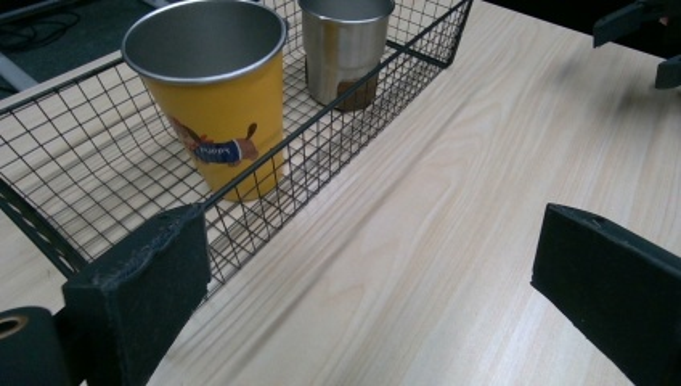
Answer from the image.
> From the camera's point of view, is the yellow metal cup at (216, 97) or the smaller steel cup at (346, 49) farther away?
smaller steel cup
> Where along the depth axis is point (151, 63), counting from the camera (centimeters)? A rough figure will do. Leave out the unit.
20
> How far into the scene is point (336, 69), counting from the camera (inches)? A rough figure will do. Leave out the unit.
11
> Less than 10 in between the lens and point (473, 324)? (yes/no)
Yes
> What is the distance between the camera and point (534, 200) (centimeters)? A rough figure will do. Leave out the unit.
27
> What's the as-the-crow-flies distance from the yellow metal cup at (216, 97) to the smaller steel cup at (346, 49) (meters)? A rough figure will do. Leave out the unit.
0.14
